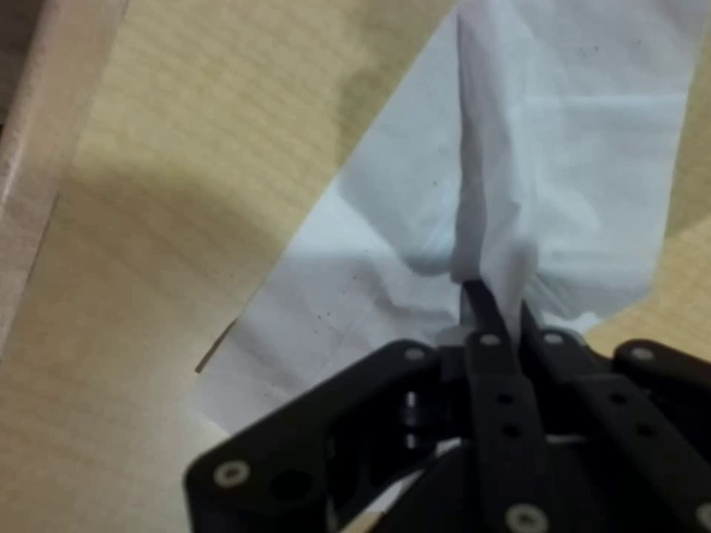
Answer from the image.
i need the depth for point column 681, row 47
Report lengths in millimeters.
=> That's 143 mm.
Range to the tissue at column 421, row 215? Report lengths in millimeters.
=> 159 mm.
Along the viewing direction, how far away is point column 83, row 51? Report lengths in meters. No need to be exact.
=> About 0.15 m.
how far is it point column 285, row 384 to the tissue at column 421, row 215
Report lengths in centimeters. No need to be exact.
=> 7 cm or so.
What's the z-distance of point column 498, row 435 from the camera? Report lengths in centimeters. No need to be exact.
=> 9 cm from the camera.
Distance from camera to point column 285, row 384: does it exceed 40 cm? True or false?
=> False
